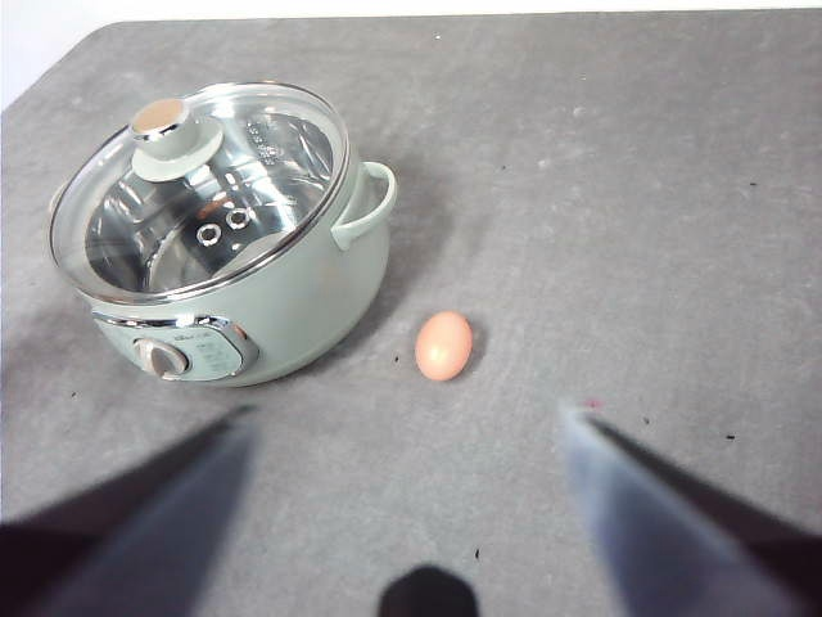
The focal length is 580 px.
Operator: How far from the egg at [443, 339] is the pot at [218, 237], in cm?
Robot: 23.9 cm.
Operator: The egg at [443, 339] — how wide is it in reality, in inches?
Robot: 1.7 in.
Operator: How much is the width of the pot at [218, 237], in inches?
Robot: 9.3 in.
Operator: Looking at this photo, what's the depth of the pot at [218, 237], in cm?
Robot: 52.8 cm.
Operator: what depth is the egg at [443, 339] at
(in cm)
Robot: 43.4 cm.
